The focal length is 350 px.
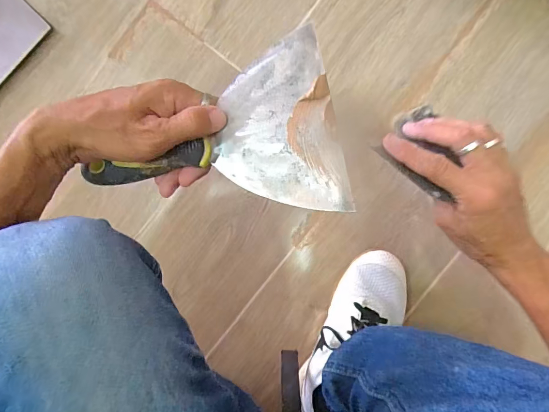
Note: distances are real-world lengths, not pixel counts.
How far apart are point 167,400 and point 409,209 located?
425 millimetres

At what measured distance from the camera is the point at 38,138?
23.1 centimetres

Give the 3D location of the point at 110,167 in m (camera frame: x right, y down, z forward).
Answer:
(-0.131, -0.030, 0.277)

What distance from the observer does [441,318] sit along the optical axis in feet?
1.789

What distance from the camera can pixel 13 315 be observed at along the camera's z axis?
18.1cm

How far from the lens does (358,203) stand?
530mm

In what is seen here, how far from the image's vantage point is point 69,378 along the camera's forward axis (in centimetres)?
19.1

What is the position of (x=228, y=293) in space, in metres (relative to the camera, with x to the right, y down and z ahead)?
(-0.072, 0.137, 0.547)

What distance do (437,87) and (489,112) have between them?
0.288 feet

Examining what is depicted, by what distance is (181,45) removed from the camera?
0.545 metres

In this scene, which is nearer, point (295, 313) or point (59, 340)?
point (59, 340)

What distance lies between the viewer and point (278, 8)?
538 millimetres

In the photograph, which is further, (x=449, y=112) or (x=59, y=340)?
(x=449, y=112)

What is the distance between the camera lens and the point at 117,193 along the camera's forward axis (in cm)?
54.9

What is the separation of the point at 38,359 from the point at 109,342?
0.114 feet

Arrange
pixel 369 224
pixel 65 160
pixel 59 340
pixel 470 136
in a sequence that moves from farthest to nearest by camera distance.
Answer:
1. pixel 369 224
2. pixel 470 136
3. pixel 65 160
4. pixel 59 340

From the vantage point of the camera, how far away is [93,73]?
0.548m

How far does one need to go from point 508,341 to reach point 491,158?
1.234ft

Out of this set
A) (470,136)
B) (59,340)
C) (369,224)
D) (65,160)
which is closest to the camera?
(59,340)

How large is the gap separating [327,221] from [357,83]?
21.8cm

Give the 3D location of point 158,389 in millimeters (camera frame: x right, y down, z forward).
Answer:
(-77, 121, 229)

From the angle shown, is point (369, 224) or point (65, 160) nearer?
point (65, 160)

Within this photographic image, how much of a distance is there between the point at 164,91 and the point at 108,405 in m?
0.207
